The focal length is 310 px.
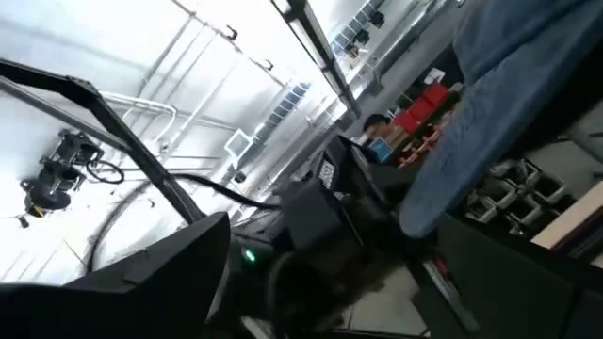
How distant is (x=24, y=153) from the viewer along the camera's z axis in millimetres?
2290

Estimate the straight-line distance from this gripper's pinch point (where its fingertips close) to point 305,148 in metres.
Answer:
5.017

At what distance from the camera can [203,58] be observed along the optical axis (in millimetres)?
2912

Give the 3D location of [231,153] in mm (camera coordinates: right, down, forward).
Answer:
(-981, -255, 4180)

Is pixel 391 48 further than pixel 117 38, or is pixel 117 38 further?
pixel 391 48

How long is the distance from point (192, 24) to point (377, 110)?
334.7 cm

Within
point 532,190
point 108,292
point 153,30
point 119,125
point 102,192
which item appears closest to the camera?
point 108,292

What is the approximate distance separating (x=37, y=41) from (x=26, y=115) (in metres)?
0.599

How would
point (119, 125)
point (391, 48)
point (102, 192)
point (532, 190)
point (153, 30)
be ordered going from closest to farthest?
point (119, 125), point (532, 190), point (153, 30), point (102, 192), point (391, 48)

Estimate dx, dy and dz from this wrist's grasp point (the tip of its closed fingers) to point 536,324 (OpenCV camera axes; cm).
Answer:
(4.1, 1.5, -4.3)

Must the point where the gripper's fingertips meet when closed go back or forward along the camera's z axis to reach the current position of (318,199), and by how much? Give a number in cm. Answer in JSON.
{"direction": "forward", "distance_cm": 8.4}

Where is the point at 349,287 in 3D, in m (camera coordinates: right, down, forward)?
(0.034, 0.085, 0.223)

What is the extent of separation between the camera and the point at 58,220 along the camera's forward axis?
2875 mm

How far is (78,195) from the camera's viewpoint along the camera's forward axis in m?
2.854

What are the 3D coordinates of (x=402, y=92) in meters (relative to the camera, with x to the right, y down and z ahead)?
(1.649, -1.301, 5.007)

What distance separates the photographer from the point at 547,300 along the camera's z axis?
0.063 meters

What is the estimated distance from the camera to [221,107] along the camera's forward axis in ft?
11.912

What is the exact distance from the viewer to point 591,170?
96.45 inches

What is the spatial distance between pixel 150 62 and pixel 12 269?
234.1 centimetres

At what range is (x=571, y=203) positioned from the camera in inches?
75.61

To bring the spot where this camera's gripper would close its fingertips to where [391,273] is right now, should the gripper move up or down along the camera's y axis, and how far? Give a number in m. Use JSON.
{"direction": "down", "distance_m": 0.055}

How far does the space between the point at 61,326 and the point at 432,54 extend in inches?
222.93

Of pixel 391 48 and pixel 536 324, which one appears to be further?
pixel 391 48

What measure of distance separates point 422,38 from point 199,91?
379.5 centimetres

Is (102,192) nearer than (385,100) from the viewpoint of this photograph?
Yes

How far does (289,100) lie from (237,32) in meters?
1.449

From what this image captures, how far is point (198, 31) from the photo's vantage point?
2647 millimetres
